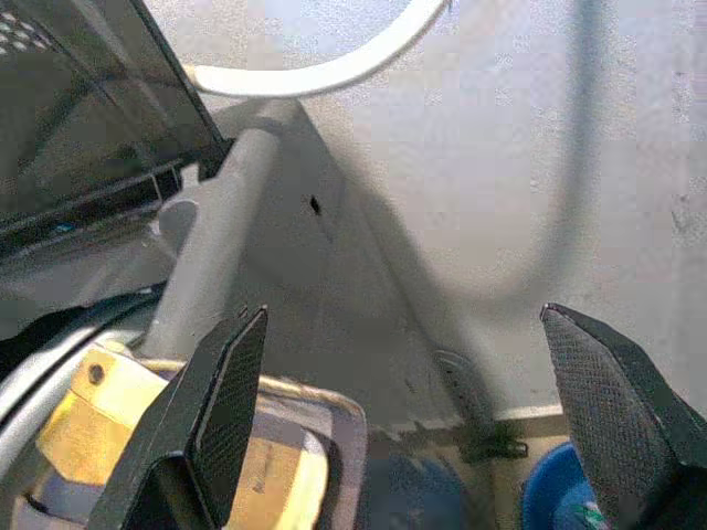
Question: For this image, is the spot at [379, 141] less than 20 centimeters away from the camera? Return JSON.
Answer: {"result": false}

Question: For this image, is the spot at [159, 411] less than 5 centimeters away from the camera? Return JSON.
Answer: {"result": false}

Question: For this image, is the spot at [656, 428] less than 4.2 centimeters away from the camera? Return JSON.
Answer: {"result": false}

